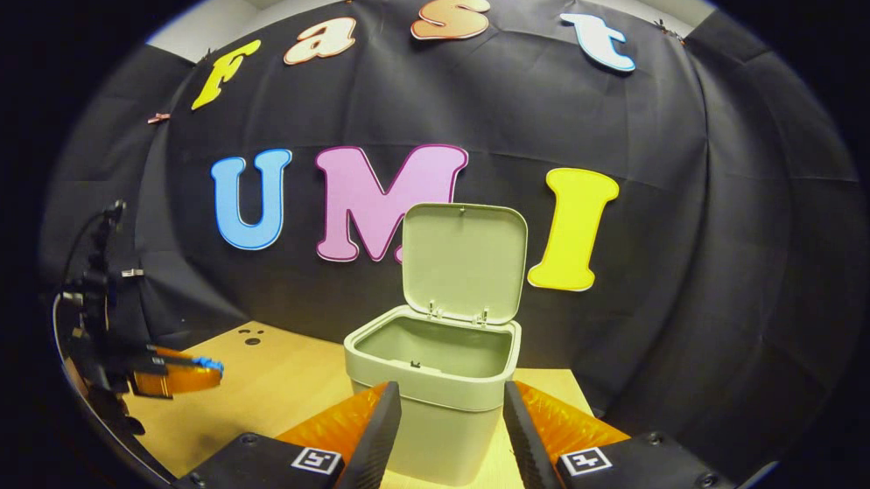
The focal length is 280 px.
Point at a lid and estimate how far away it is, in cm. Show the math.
Location: (462, 237)
Edge pixels: (403, 258), (524, 267)
Size in the image = √((524 - 403)² + (267 - 258)²) = 121 px
True size ≈ 19.8 cm
Depth = focal length × true size / size in the image = 280 × 19.8 / 121 = 45.8 cm
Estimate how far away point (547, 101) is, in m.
0.482
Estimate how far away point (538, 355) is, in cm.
68.6
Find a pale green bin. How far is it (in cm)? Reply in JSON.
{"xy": [438, 344], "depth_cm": 48.9}
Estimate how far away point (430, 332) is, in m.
0.481
